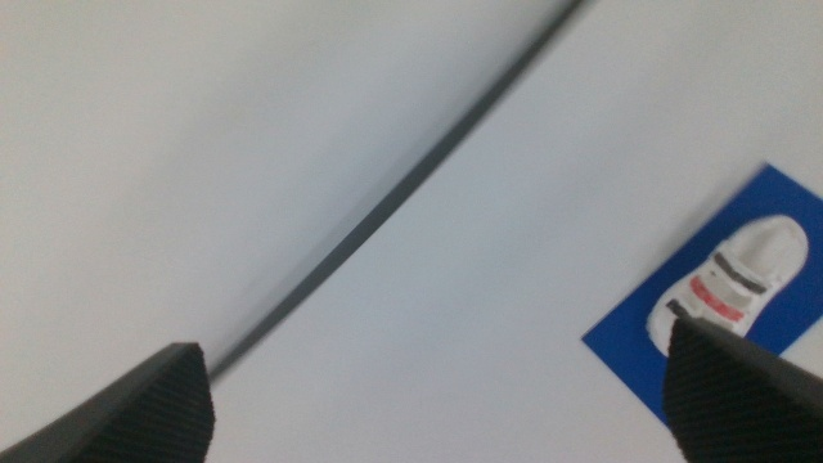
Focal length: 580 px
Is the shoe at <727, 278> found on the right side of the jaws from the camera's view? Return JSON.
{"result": true}

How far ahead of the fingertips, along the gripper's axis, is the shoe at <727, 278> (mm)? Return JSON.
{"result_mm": 277}

